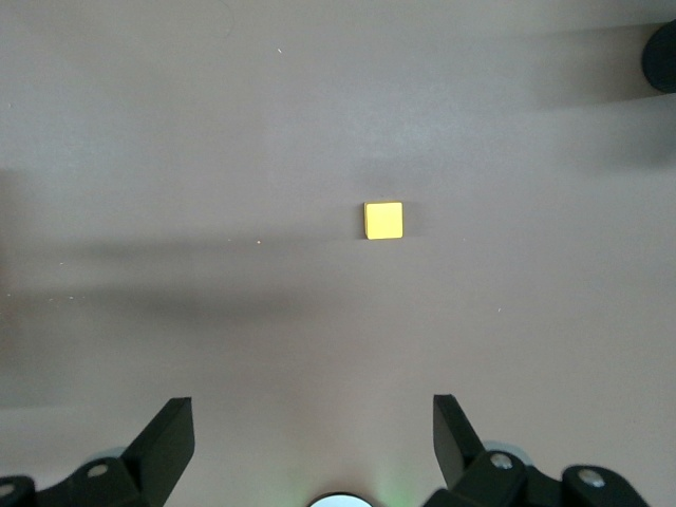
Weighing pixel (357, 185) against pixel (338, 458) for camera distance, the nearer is pixel (357, 185).
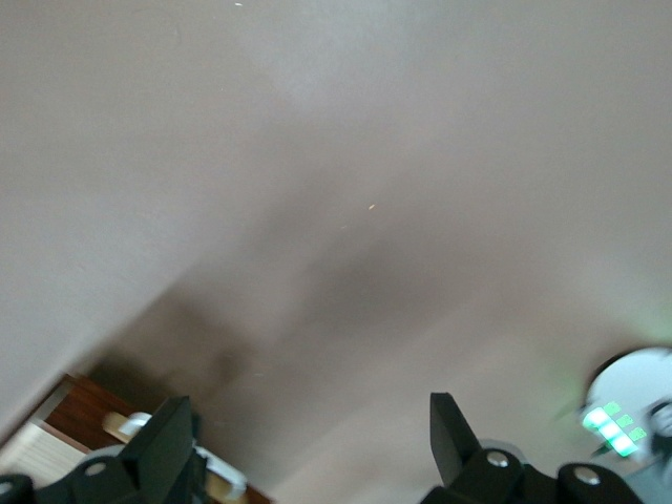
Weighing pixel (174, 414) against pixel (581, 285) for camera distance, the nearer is pixel (174, 414).
